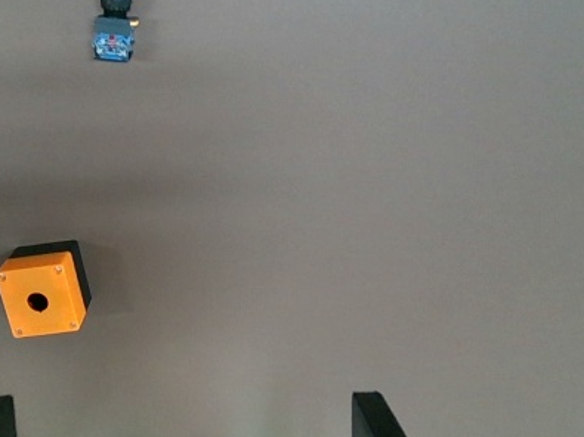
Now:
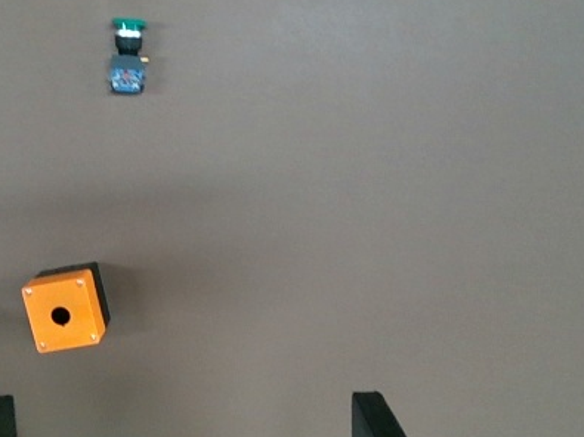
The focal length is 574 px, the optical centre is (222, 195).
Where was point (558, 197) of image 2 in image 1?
[573, 193]
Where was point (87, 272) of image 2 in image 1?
[67, 255]
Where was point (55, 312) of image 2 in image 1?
[32, 298]
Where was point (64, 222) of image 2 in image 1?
[41, 197]
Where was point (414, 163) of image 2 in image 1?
[426, 151]
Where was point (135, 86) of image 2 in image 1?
[122, 54]
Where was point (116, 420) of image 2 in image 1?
[95, 396]
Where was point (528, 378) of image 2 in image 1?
[517, 370]
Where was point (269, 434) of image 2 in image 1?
[252, 414]
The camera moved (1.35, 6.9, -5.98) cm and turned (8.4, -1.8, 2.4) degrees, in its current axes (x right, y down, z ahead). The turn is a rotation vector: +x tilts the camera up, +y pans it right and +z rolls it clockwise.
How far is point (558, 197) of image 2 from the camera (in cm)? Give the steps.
Match in image 1: (573, 193)
Lens distortion: small
Without the rotation = (573, 193) rotated by (-8.4, 1.8, -2.4) degrees = (603, 263)
Parallax in y = 263 - 197 = 66 px
Pixels from centre = 263 - 195 = 68 px
Depth = (focal length * move down - pixels from centre * move ahead) / parallax = (574 * 6.9 - 68 * (-5.98)) / 66 = (3960.6 - (-406.64)) / 66 = 4367.24 / 66 = 66.2 cm
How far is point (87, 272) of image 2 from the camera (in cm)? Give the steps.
Match in image 1: (67, 255)
Lens distortion: small
Without the rotation = (67, 255) rotated by (-8.4, 1.8, -2.4) degrees = (87, 347)
Parallax in y = 347 - 272 = 75 px
Pixels from centre = 347 - 195 = 152 px
Depth = (focal length * move down - pixels from centre * move ahead) / parallax = (574 * 6.9 - 152 * (-5.98)) / 75 = (3960.6 - (-908.96)) / 75 = 4869.56 / 75 = 64.9 cm
